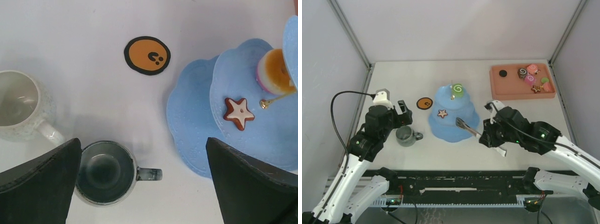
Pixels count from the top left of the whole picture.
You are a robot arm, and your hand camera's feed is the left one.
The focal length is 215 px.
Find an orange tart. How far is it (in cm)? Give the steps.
Position in the image: (275, 76)
Endpoints: (265, 54), (280, 94)
Span in the image = √((280 - 265)² + (94 - 54)²) = 43 px
Actual span ≈ 6.3 cm
Depth = focal length · actual span / span in the image = 215 · 6.3 / 43 = 31.5 cm
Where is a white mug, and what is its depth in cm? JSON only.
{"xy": [9, 104], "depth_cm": 32.4}
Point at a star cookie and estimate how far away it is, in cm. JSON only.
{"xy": [239, 112], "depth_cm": 29.9}
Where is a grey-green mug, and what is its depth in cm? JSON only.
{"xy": [105, 171], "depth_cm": 34.3}
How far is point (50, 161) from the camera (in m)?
0.101
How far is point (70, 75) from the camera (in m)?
0.372
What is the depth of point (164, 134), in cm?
38.5
